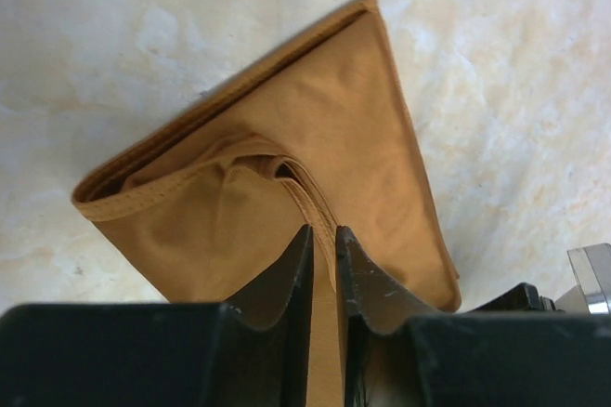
[request] Is the cloth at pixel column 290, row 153 leftward or rightward of the gripper?
[reply] left
[request] how far away is the cloth from the camera in this shot
In mm, please.
[reply] around 198 mm
